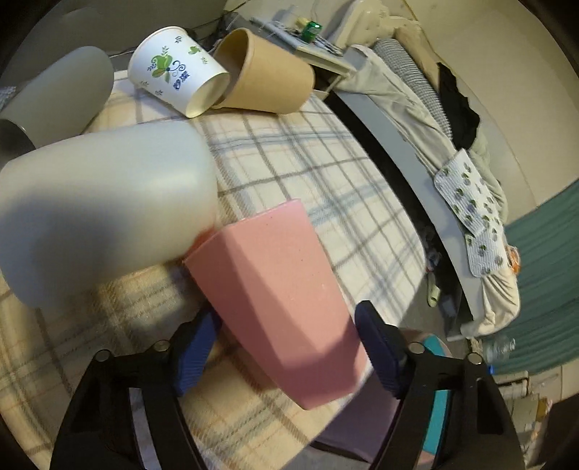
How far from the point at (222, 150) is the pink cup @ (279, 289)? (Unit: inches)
5 inches.

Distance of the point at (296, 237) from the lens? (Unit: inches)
4 inches.

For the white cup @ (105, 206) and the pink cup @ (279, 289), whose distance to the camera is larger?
The pink cup.

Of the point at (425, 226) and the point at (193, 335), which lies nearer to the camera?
The point at (193, 335).

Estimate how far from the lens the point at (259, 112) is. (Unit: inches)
9 inches.

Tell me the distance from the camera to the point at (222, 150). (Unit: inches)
7 inches.

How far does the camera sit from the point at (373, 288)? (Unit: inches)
8 inches.

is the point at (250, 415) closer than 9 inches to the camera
Yep.

